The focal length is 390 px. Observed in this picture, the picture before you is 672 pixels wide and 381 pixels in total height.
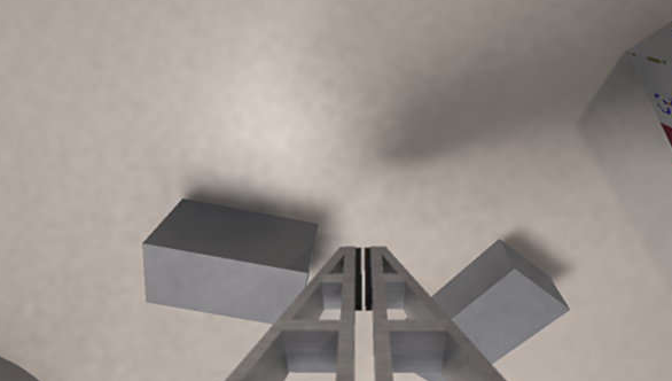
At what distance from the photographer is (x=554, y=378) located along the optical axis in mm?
210

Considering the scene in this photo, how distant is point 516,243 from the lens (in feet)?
0.566

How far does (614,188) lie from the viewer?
0.157 meters

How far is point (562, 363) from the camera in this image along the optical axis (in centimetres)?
20.5

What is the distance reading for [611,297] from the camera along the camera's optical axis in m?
0.182

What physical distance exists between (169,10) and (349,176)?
9.0 cm

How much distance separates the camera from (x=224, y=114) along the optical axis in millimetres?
155

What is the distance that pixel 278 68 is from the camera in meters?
0.145

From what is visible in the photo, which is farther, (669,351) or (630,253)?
(669,351)

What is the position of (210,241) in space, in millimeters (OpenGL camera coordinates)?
(-48, -19, -152)

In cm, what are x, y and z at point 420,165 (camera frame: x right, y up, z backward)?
(3.5, 1.0, -15.9)

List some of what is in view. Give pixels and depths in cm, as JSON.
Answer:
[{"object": "block", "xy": [227, 261], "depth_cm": 14.5}]

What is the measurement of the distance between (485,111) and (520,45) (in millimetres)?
26

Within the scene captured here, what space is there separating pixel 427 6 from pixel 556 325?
16.5 cm

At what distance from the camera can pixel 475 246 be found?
175mm
